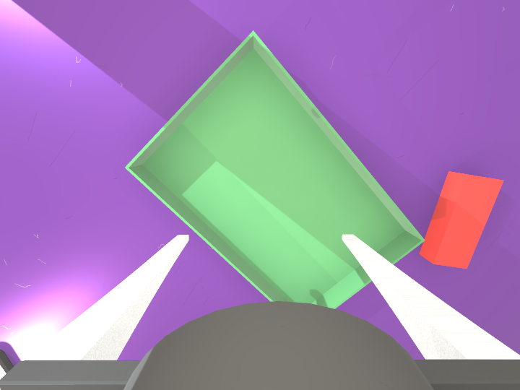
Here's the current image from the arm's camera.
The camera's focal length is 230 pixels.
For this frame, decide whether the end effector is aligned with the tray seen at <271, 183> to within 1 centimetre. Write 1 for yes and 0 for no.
0
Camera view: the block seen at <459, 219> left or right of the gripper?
Right
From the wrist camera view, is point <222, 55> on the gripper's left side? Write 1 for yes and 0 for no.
1
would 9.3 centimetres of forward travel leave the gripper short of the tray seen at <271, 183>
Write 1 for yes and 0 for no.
0
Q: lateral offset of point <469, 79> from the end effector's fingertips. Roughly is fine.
Right by 18 centimetres
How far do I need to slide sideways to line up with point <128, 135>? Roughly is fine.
Left by 12 centimetres
